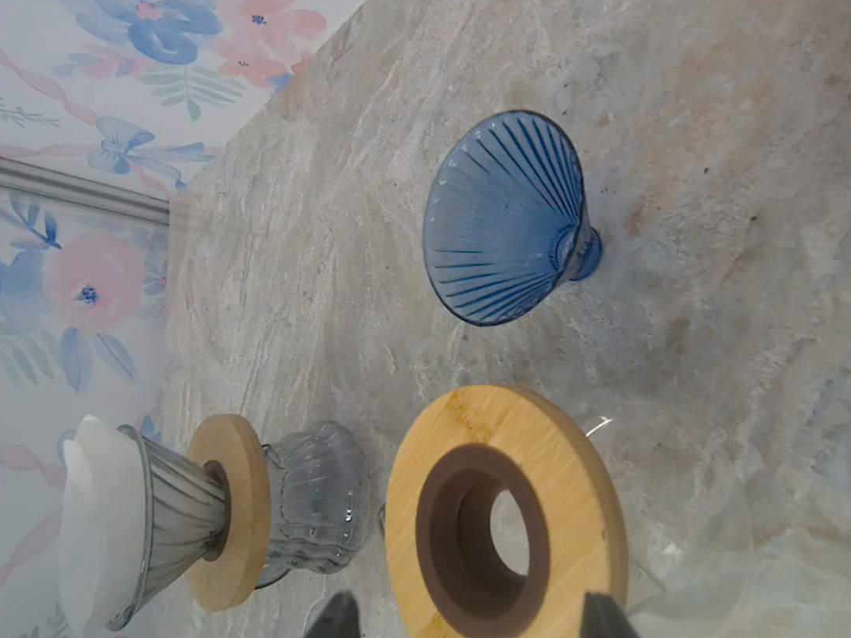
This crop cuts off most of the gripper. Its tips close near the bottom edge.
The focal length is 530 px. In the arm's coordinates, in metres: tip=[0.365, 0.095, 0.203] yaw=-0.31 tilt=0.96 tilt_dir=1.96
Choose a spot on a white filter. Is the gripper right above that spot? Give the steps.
White filter: pixel (95, 511)
Going straight down, the gripper lands at: (752, 513)
Offset right in the image ~ -0.270 m
Offset up in the image ~ -0.003 m
Image right, in the arm's axes = (cos(yaw), sin(yaw)) = (cos(-0.31), sin(-0.31)) = (0.952, -0.305)
Image up, in the arm's axes = (-sin(yaw), cos(yaw)) = (0.305, 0.952)
Move = offset right * image right + offset up * image up = -0.270 * (0.952, -0.305) + (-0.003) * (0.305, 0.952) = (-0.258, 0.079) m
Goal = tip + move = (0.365, 0.095) + (-0.258, 0.079) = (0.107, 0.174) m
Distance to move = sqrt((-0.258)**2 + 0.079**2) = 0.270 m
Lined up (within 0.02 m)? 0.270 >= 0.02, so no
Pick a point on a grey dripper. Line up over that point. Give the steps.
Grey dripper: pixel (174, 519)
Going straight down, the gripper lands at: (752, 513)
Offset right in the image ~ -0.270 m
Offset up in the image ~ -0.011 m
Image right, in the arm's axes = (cos(yaw), sin(yaw)) = (cos(-0.31), sin(-0.31)) = (0.952, -0.305)
Image up, in the arm's axes = (-sin(yaw), cos(yaw)) = (0.305, 0.952)
Move = offset right * image right + offset up * image up = -0.270 * (0.952, -0.305) + (-0.011) * (0.305, 0.952) = (-0.260, 0.072) m
Goal = tip + move = (0.365, 0.095) + (-0.260, 0.072) = (0.105, 0.167) m
Distance to move = sqrt((-0.260)**2 + 0.072**2) = 0.270 m
Lined up already (within 0.02 m)? 0.270 >= 0.02, so no
